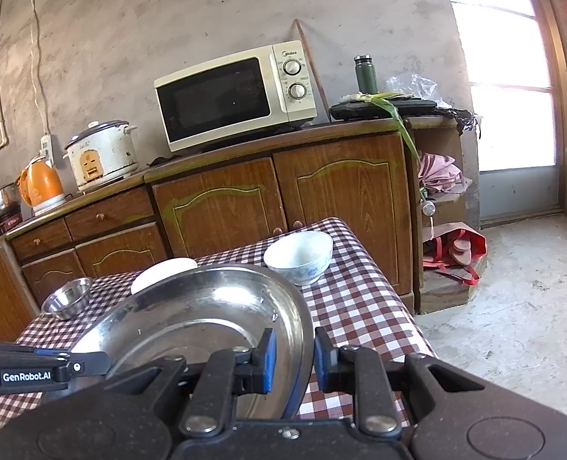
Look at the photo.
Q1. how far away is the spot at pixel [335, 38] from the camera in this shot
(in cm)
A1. About 112.4 cm

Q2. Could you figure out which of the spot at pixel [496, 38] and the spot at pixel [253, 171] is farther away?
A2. The spot at pixel [496, 38]

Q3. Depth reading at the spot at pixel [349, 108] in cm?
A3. About 83.8 cm

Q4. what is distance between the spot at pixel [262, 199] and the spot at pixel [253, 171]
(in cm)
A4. About 8.5 cm

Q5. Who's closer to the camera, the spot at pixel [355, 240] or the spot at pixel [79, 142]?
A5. The spot at pixel [355, 240]

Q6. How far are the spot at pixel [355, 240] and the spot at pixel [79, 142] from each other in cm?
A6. About 100.7 cm

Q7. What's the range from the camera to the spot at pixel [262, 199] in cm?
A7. About 87.6 cm

